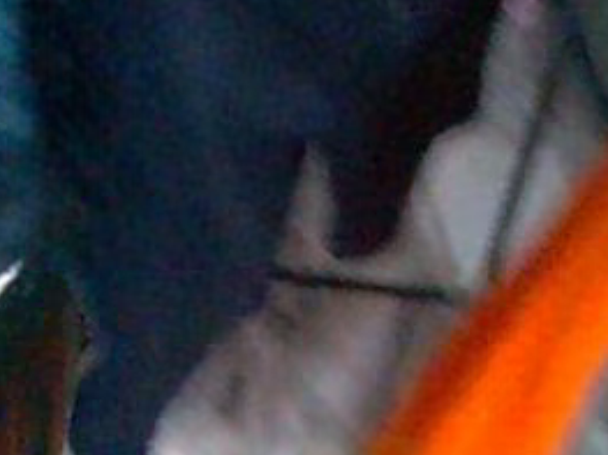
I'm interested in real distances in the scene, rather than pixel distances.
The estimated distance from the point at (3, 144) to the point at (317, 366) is 75 cm.
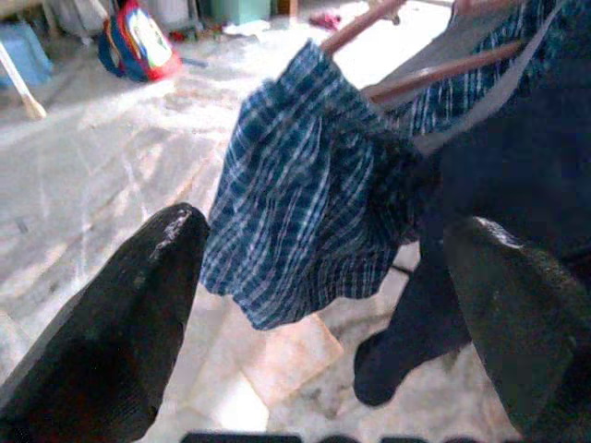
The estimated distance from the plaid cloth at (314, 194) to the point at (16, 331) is 92 cm.
